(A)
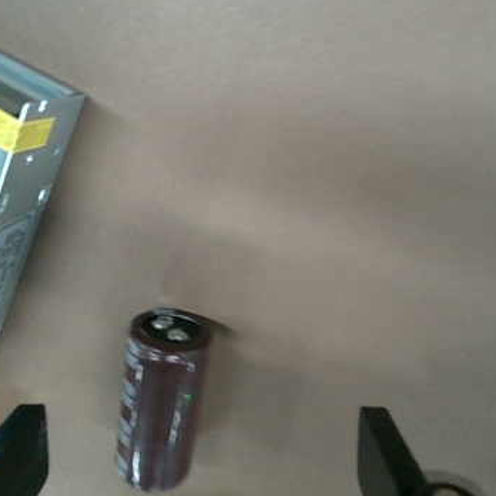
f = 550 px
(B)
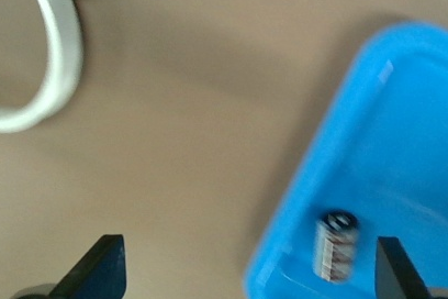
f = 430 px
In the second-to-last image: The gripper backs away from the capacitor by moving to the right.
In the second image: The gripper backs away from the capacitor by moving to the left.
